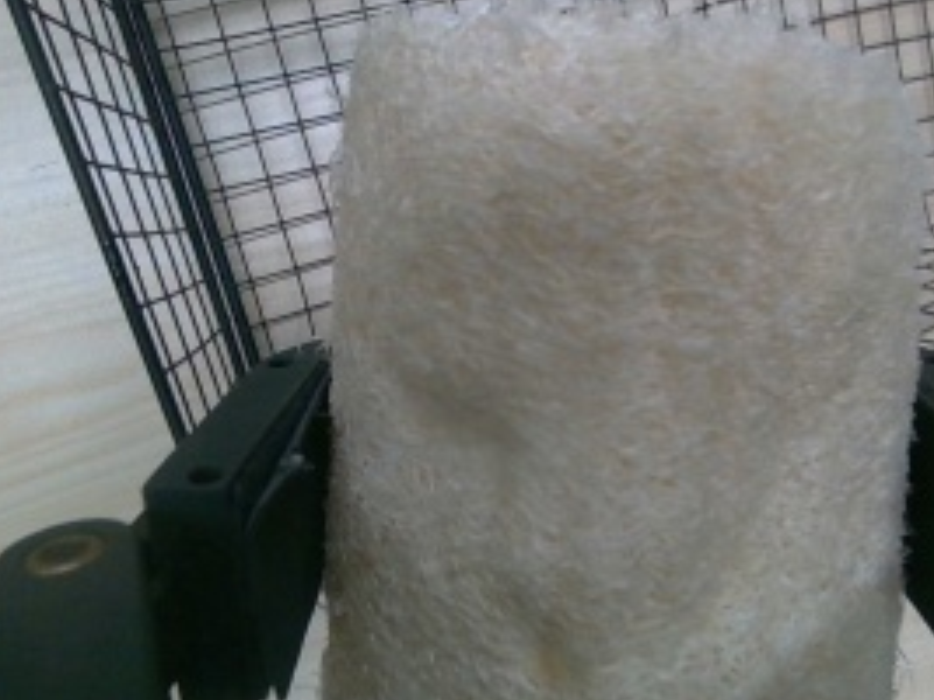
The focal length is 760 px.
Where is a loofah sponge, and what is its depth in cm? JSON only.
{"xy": [631, 183], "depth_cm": 6.4}
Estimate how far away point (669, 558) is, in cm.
6.8
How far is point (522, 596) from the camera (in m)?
0.069
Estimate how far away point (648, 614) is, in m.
0.069
